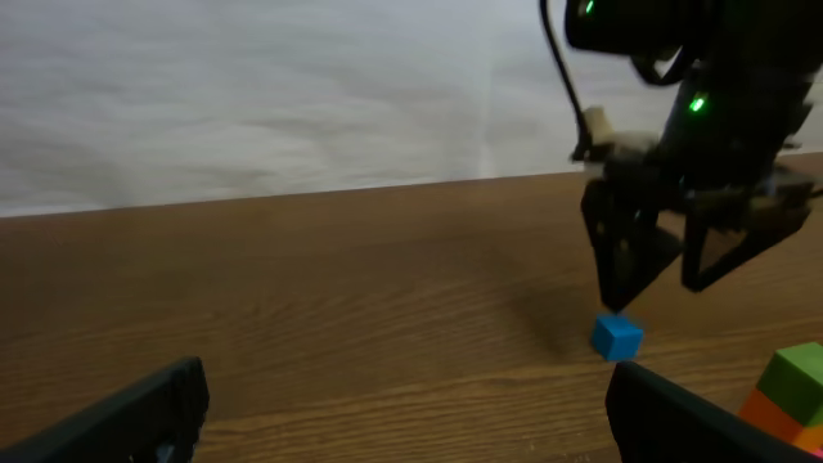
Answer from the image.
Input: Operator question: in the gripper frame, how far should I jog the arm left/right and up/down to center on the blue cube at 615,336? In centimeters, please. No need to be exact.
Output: 16 centimetres to the right, 14 centimetres down
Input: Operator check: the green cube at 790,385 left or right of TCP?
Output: right
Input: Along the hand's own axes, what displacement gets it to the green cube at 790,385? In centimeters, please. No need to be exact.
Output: 20 centimetres to the right, 10 centimetres down, 11 centimetres forward
